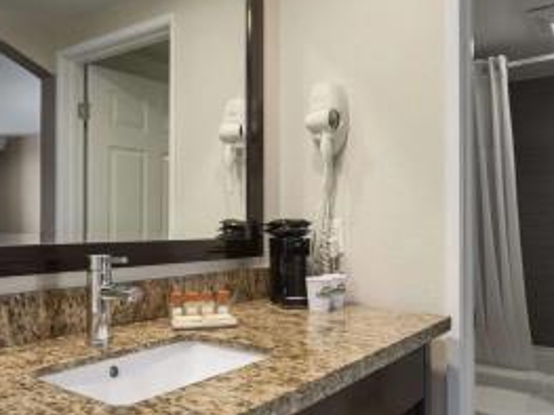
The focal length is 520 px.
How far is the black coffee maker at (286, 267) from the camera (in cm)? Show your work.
Opposite edges: (288, 218), (288, 305)
Real size ~ 25.8 cm
Apparent size = 305 - 218 = 87 px
Distance = focal length * real size / apparent size = 520 * 25.8 / 87 = 154.2 cm
